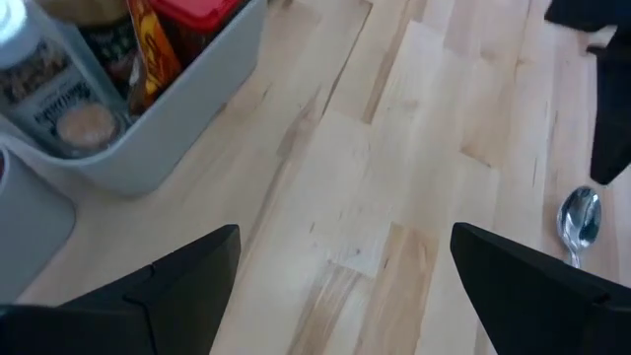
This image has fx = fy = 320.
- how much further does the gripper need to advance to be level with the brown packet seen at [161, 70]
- 10.7 cm
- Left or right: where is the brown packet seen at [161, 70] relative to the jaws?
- left
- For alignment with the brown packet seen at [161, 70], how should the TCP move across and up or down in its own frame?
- left by 10.6 cm, up by 5.2 cm
